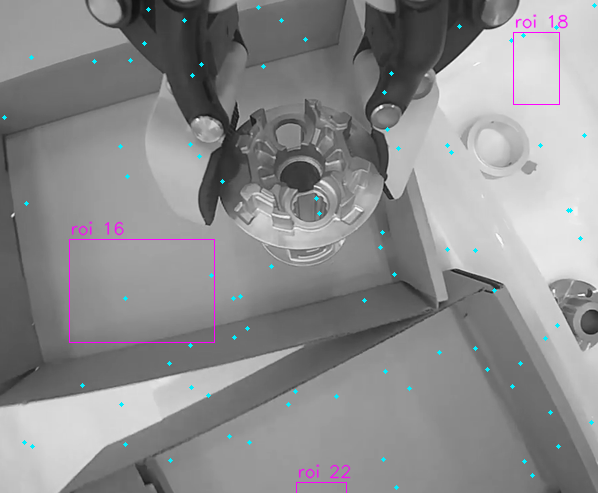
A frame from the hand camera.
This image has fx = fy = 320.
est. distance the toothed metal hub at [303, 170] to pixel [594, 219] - 28.3 centimeters
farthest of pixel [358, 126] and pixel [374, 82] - pixel [358, 126]
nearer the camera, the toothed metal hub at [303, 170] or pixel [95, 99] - the toothed metal hub at [303, 170]
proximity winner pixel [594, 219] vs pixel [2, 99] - pixel [2, 99]
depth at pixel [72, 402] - 26.1 centimeters
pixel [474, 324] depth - 24.2 centimeters
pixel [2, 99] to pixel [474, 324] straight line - 37.0 centimeters
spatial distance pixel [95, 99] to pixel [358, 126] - 22.4 centimeters
